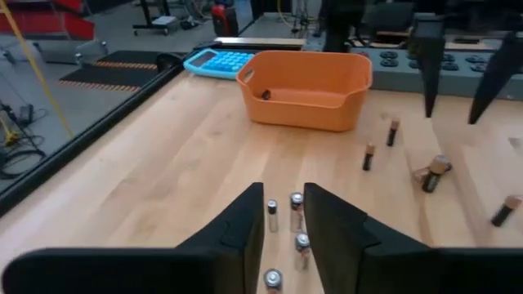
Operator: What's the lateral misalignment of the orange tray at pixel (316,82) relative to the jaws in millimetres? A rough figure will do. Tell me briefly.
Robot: 89 mm right, roughly.
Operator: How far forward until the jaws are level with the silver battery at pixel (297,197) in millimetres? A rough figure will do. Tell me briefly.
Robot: Around 136 mm forward.
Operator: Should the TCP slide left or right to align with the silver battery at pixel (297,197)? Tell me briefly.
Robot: Right, I think.
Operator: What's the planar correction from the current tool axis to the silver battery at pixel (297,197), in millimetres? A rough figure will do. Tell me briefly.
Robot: Move 23 mm right and 80 mm down.
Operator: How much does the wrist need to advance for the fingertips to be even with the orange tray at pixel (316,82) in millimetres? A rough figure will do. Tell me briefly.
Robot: Still 419 mm.
